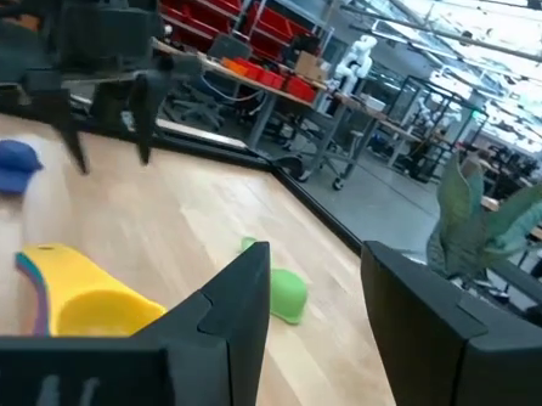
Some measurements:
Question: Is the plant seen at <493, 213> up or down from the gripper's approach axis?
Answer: down

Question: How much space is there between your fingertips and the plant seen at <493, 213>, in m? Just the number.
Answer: 0.421

